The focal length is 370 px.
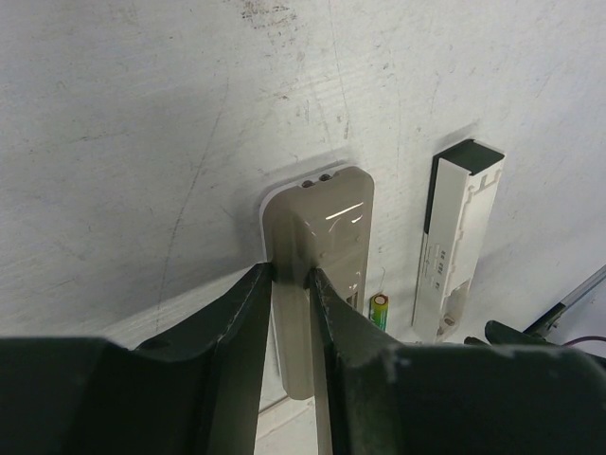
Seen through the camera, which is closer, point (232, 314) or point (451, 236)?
point (232, 314)

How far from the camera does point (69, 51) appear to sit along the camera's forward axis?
8.6cm

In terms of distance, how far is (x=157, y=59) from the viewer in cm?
9.7

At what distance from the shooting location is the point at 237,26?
0.10m

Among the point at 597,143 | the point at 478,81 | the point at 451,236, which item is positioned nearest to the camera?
the point at 478,81

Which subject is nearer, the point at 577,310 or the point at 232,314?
the point at 232,314

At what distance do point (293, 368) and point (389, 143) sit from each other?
0.380 feet

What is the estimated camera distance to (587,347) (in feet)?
2.43

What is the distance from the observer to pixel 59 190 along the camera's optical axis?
100 millimetres

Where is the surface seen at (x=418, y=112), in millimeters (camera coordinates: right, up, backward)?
(52, 53, -164)

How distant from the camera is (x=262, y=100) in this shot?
0.393ft

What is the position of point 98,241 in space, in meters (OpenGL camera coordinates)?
(-0.062, -0.003, -0.113)

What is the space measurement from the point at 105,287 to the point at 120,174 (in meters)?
0.04

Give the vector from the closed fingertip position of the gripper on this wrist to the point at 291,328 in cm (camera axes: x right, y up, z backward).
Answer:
(0.1, -2.6, -1.6)

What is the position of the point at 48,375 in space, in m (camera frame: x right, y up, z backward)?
(-0.022, -0.013, -0.032)

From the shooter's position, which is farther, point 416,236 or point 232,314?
point 416,236

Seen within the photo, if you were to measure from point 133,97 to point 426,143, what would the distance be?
132 millimetres

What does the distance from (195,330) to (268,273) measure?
0.189 ft

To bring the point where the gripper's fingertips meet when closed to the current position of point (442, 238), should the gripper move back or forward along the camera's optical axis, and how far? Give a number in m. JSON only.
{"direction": "forward", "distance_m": 0.058}

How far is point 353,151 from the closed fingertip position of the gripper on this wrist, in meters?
0.06

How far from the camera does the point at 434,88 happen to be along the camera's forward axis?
6.36 inches

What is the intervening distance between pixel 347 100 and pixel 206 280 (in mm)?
87

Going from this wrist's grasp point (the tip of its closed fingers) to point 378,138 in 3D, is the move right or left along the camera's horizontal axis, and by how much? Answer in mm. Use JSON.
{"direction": "right", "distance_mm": 38}

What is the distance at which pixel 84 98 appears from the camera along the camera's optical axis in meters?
0.09

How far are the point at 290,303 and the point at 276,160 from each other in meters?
0.06

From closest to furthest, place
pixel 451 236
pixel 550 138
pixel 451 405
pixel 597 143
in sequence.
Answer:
pixel 451 405, pixel 451 236, pixel 550 138, pixel 597 143

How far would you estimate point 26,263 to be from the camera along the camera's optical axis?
0.10 metres
